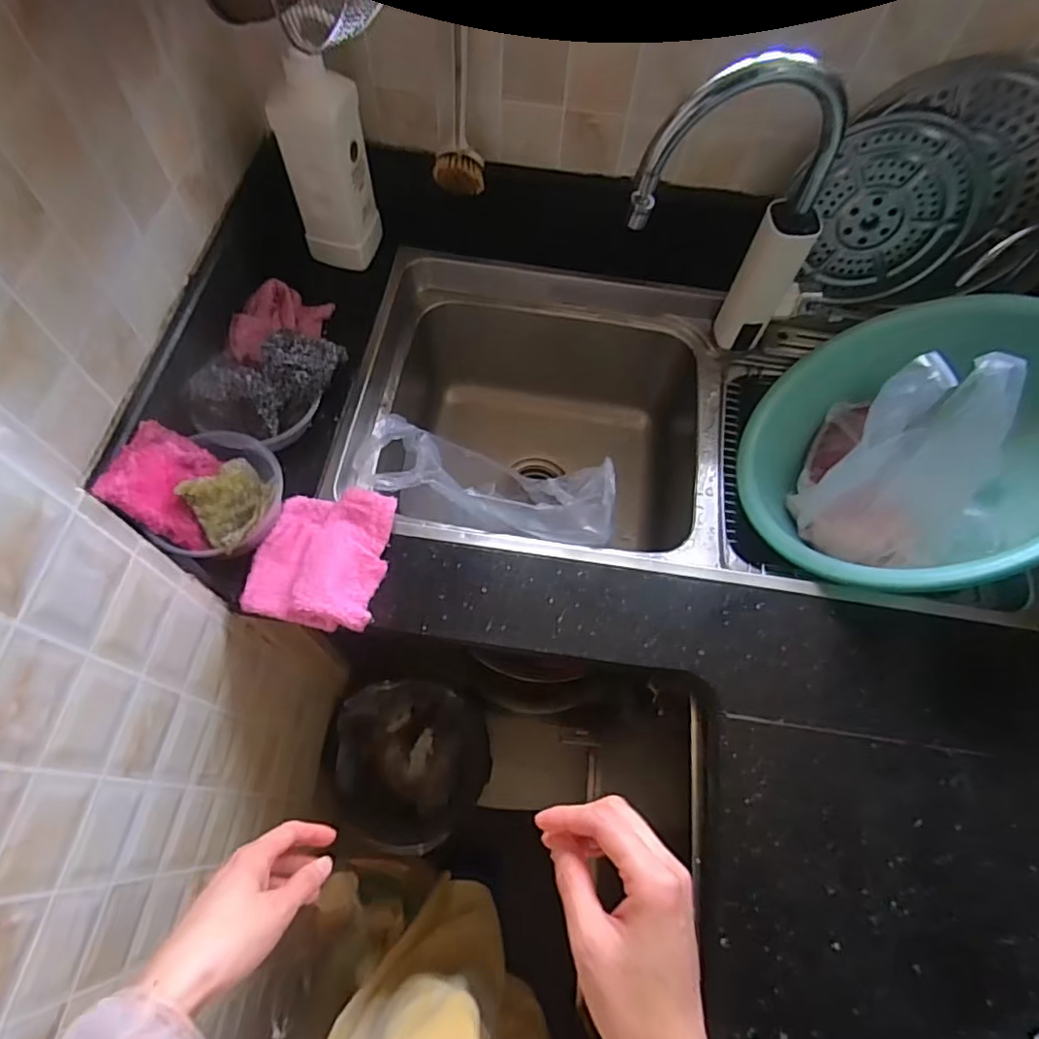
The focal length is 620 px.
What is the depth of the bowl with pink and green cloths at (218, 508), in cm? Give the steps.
Endpoints: (132, 437), (267, 535)
True size ≈ 16.5 cm
Apparent size = √((267 − 132)² + (535 − 437)²) = 167 px
Distance from the camera = focal length × true size ÷ apparent size = 620 × 16.5 ÷ 167 = 61.3 cm
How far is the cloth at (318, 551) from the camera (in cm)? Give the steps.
Endpoints: (356, 488), (322, 631)
True size ≈ 15.0 cm
Apparent size = √((356 − 322)² + (631 − 488)²) = 147 px
Distance from the camera = focal length × true size ÷ apparent size = 620 × 15.0 ÷ 147 = 63.3 cm
